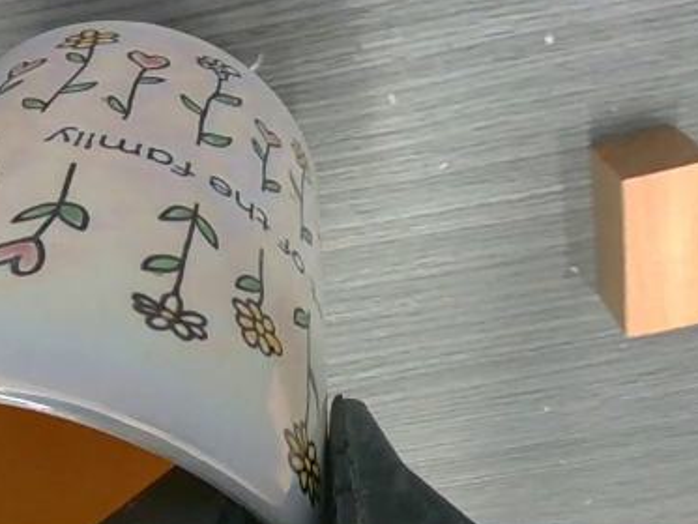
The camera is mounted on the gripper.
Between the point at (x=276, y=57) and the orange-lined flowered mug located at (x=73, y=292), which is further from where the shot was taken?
point at (x=276, y=57)
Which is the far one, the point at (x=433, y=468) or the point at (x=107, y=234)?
point at (x=433, y=468)
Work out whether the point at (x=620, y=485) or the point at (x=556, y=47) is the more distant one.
point at (x=620, y=485)
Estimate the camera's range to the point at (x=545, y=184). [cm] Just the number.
23.4
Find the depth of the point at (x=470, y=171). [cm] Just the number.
23.1
